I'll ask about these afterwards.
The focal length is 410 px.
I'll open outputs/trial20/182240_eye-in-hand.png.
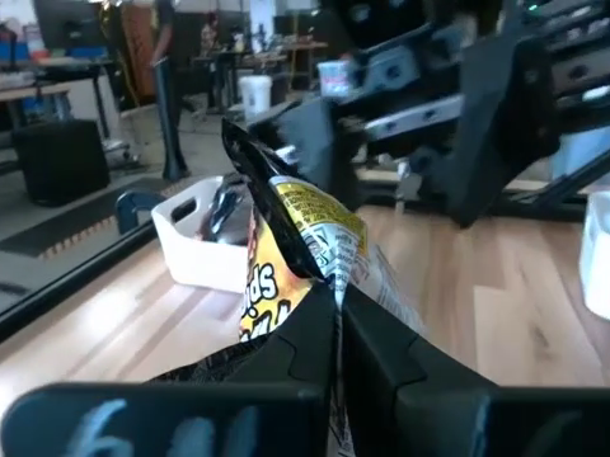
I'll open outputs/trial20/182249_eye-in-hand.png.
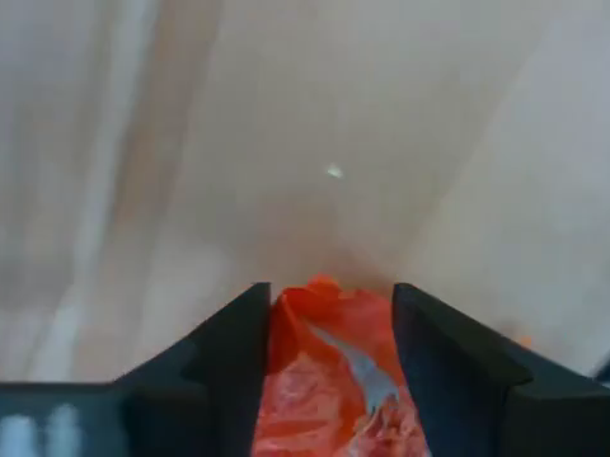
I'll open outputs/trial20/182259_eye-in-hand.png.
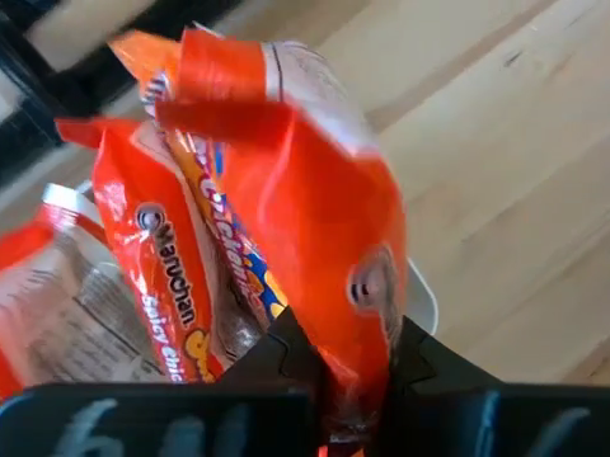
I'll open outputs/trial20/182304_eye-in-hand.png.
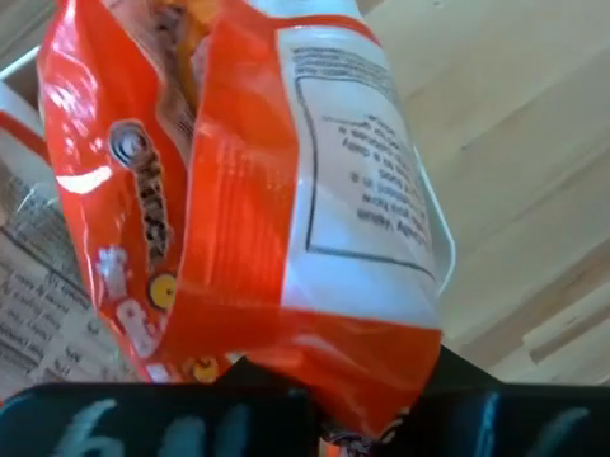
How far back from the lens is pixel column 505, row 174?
0.24 m

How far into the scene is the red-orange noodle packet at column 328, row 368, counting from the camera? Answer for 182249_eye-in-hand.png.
0.10 m

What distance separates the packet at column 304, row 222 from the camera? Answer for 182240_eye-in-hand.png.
0.12 m

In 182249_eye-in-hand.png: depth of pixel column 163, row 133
0.09 m

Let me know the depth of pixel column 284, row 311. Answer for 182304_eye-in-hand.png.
0.06 m

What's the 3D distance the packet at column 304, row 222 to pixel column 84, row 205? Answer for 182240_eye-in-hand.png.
3.52 m

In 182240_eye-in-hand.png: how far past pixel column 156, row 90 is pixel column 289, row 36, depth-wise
1.48 m

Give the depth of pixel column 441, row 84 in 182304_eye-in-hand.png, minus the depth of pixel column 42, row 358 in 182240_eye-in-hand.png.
-0.15 m

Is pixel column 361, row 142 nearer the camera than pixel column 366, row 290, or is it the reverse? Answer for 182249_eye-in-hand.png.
pixel column 361, row 142

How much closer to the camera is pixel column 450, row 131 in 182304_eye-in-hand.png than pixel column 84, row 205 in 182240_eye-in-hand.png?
2.97 m

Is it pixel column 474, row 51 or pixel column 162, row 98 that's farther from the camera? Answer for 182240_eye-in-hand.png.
pixel column 162, row 98

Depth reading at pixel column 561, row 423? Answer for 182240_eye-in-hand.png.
0.04 m

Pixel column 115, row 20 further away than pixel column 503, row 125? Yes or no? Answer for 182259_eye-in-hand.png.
no

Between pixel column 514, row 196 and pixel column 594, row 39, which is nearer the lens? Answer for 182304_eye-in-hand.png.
pixel column 594, row 39

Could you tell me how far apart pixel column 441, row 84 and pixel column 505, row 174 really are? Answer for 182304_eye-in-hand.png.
0.07 m

